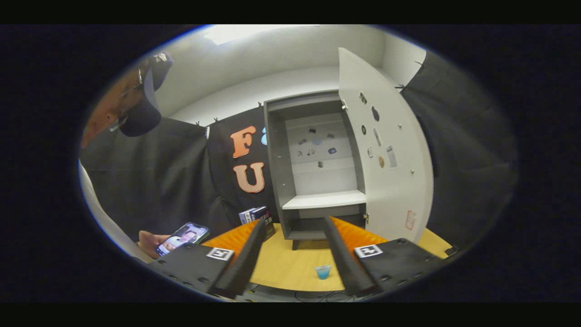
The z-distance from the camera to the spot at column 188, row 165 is 43 in.
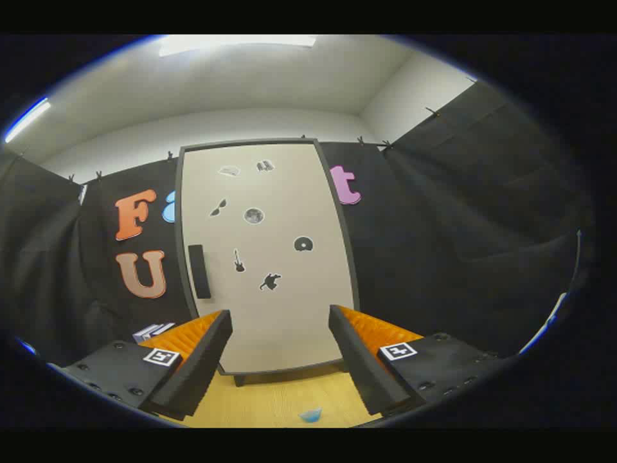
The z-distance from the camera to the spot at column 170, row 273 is 32 in.
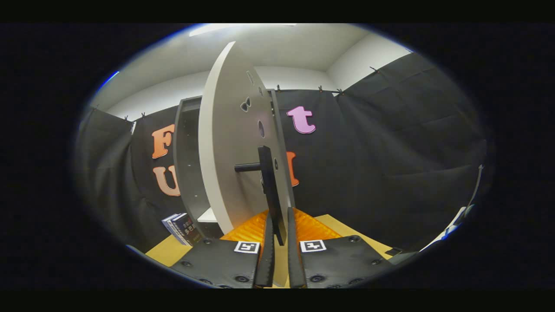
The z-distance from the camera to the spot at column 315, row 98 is 41 in.
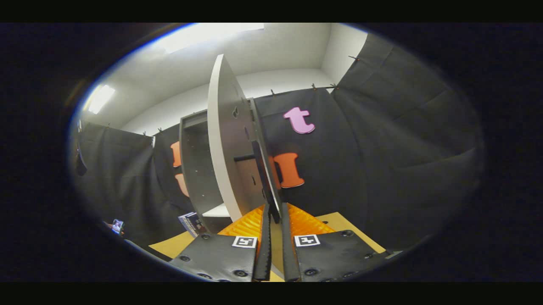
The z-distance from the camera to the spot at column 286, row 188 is 39 in.
